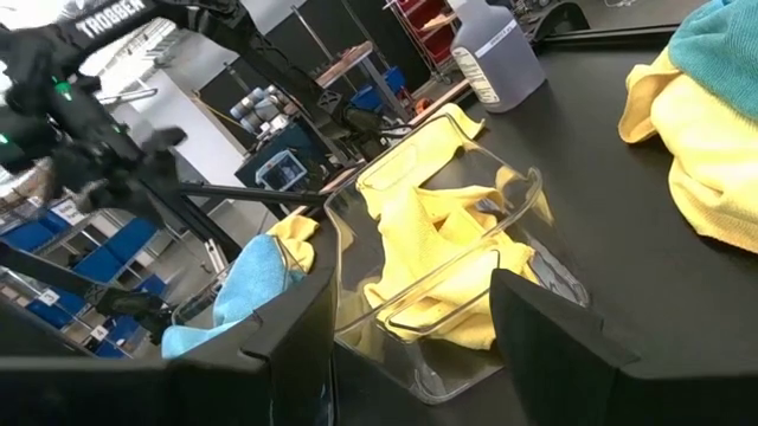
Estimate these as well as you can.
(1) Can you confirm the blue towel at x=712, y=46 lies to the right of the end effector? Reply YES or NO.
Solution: YES.
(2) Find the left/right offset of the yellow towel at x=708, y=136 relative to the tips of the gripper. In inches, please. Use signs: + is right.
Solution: +8.6
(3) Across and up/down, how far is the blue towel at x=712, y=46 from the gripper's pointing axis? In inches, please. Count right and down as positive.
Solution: (+9.6, -3.0)
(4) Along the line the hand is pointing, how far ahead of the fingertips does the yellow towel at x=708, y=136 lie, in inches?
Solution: 6.7
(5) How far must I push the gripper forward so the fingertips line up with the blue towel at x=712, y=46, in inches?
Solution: 8.8
